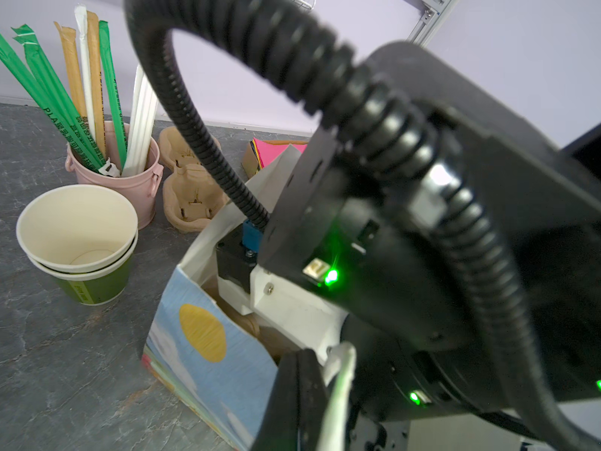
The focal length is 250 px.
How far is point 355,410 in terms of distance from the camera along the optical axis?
13.3cm

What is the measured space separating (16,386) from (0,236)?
171 millimetres

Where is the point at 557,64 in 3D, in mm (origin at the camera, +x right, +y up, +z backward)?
(494, 289, -498)

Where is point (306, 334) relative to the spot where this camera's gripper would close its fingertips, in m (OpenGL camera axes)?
(0.007, -0.007, -0.048)

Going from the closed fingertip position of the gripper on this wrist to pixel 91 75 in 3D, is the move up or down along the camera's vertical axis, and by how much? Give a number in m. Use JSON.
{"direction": "up", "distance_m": 0.210}

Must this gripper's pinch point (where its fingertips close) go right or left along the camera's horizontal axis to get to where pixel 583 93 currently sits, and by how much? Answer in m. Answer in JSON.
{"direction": "right", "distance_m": 0.522}

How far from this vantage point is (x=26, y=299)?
11.07 inches

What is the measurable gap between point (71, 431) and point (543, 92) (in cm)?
87.9

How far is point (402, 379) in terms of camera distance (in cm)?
11.1

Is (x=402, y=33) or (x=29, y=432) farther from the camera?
(x=402, y=33)

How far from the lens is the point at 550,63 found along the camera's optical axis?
0.505 metres

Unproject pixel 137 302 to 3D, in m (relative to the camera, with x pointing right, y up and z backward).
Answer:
(-0.216, -0.095, -0.329)

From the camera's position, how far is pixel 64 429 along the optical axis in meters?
0.246

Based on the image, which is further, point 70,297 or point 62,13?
point 62,13

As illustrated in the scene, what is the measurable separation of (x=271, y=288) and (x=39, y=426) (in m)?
0.287

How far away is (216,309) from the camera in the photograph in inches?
5.25

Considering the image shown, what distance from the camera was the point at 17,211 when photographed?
320 mm

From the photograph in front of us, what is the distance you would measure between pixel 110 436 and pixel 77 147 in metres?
0.295

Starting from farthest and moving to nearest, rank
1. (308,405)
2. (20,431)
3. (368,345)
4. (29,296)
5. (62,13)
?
1. (62,13)
2. (29,296)
3. (20,431)
4. (368,345)
5. (308,405)

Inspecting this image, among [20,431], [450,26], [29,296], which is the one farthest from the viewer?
[450,26]

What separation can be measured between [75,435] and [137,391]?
0.056m

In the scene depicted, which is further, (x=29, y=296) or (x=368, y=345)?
(x=29, y=296)

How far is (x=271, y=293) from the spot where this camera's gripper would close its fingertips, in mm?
68

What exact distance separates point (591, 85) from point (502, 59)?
16.4 cm

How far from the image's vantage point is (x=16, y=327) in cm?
26.6

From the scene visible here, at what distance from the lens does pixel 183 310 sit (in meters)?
0.146

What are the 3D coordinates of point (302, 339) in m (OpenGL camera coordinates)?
(0.001, -0.059, -0.141)
